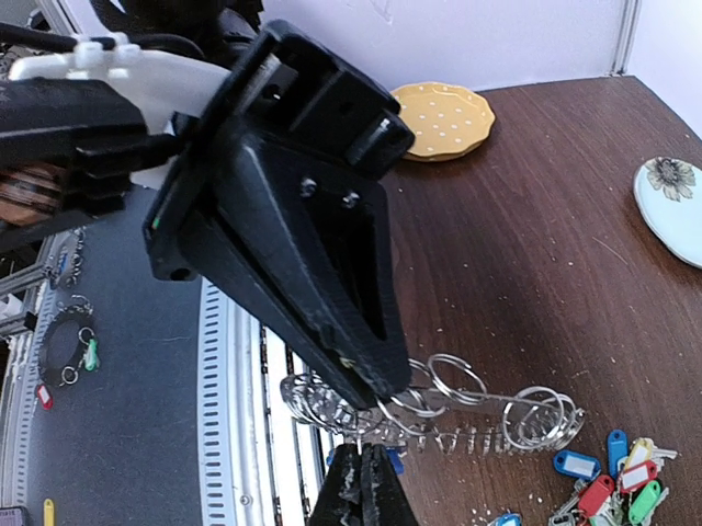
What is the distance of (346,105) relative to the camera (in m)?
0.116

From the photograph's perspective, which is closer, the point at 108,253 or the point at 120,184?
the point at 120,184

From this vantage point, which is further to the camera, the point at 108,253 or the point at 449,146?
the point at 108,253

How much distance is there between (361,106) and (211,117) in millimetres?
49

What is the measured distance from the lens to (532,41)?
0.577m

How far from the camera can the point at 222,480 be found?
1.032ft

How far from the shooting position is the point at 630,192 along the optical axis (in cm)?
41.4

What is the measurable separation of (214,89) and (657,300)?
462 mm

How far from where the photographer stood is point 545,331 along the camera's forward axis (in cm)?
34.4

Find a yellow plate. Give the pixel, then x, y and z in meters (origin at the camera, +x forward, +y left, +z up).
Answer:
(444, 106), at (0.553, -0.143, 0.246)

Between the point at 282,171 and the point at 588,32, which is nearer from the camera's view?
the point at 282,171

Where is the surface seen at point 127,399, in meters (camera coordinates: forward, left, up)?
(0.380, 0.282, -0.173)

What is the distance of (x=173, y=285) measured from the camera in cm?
46.3

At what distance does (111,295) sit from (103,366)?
115mm

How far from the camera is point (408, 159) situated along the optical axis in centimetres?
50.8

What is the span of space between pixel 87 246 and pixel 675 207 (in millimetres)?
943

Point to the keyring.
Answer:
[530,419]

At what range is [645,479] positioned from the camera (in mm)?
231

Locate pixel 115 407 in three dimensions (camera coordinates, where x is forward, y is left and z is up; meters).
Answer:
(0.376, 0.302, -0.186)
